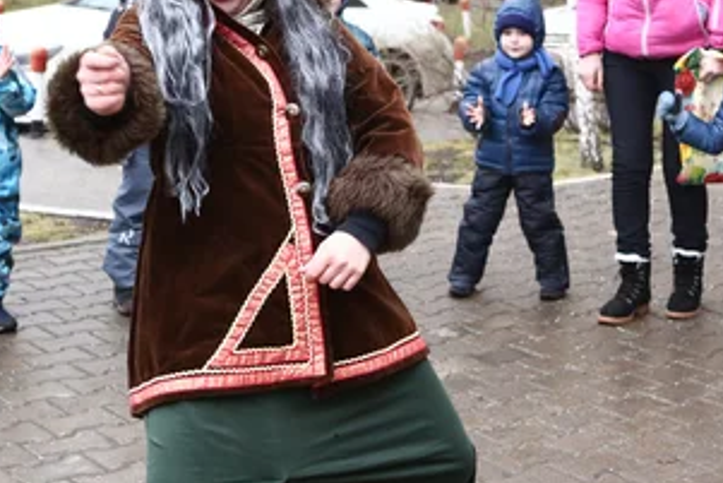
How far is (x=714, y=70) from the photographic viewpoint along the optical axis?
21.9 feet

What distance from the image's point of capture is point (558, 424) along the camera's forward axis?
5906mm

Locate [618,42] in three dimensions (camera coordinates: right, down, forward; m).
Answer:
(1.08, -0.84, 7.00)

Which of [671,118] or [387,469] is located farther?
[671,118]

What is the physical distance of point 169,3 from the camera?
3693mm

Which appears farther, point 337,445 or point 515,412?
point 515,412

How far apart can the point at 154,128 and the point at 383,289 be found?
70 centimetres

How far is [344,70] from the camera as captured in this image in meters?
3.87

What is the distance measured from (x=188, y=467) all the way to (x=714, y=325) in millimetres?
3939

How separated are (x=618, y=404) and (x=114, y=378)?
76.6 inches

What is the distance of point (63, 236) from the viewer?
9315 mm

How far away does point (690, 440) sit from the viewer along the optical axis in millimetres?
5701

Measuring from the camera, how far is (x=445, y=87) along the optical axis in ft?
50.7

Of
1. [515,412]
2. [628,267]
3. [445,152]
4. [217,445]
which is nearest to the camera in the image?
[217,445]

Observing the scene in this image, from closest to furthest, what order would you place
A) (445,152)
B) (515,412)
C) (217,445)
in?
(217,445), (515,412), (445,152)

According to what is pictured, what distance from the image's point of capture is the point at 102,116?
11.7 feet

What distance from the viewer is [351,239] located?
12.1 ft

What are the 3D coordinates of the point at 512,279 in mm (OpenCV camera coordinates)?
(726, 185, 8025)

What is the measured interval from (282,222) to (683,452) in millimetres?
2344

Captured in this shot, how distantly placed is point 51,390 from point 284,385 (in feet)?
9.51

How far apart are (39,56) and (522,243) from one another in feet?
20.0

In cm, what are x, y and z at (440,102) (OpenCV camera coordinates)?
(75, -131, 1578)

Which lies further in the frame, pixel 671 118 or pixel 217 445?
pixel 671 118
